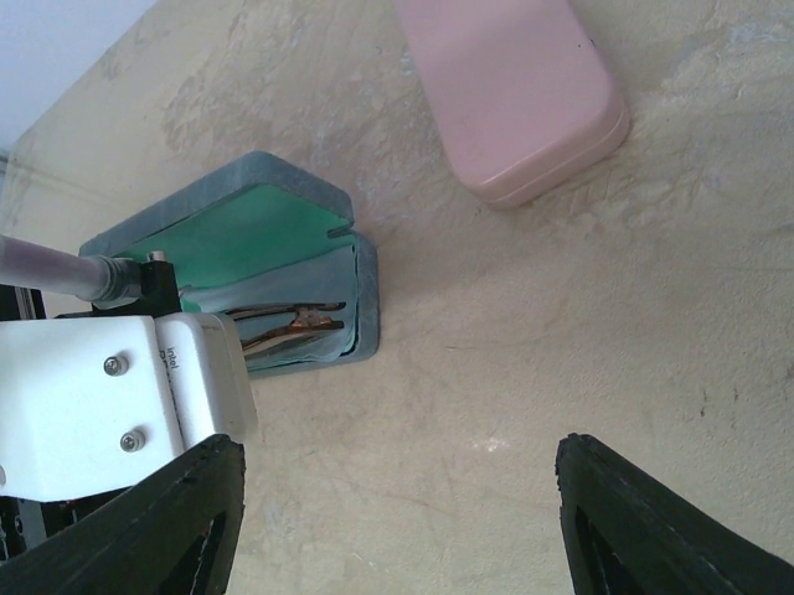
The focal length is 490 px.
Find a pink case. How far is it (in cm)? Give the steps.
Pixel: (527, 105)
Edges: (431, 111), (597, 53)
Size in the image = √((597 - 431)² + (111 - 53)²) = 176 px
Real size ≈ 7.0 cm
Distance from the camera = focal length · real size / size in the image = 490 · 7.0 / 176 = 19.5 cm
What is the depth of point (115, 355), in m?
0.125
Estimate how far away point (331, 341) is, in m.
0.240
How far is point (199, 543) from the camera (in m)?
0.079
